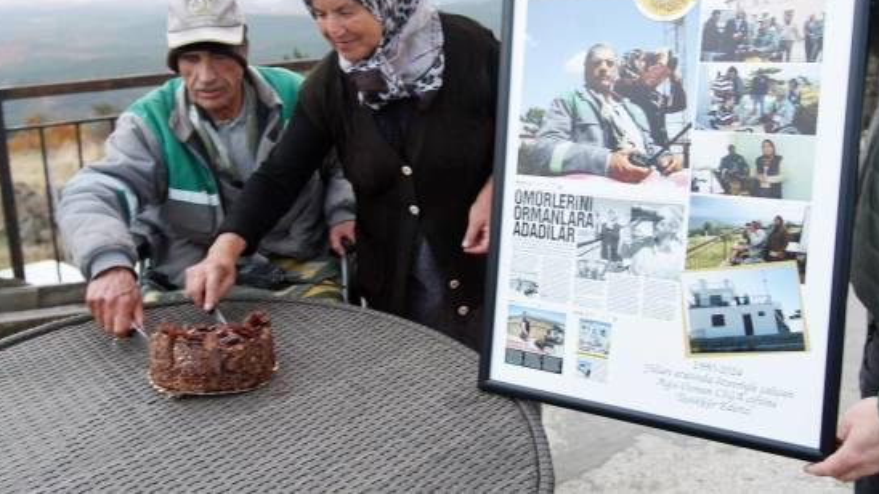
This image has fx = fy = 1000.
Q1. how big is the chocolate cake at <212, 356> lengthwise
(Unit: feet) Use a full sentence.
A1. The longest measurement of the chocolate cake at <212, 356> is around 0.7 feet.

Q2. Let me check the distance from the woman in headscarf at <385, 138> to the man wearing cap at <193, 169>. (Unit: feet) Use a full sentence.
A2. Measured point to point, the woman in headscarf at <385, 138> and the man wearing cap at <193, 169> are 2.0 feet apart.

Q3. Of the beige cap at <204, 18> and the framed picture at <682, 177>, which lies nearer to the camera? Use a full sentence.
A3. In the depth comparison of the beige cap at <204, 18> and the framed picture at <682, 177>, the closer one is the framed picture.

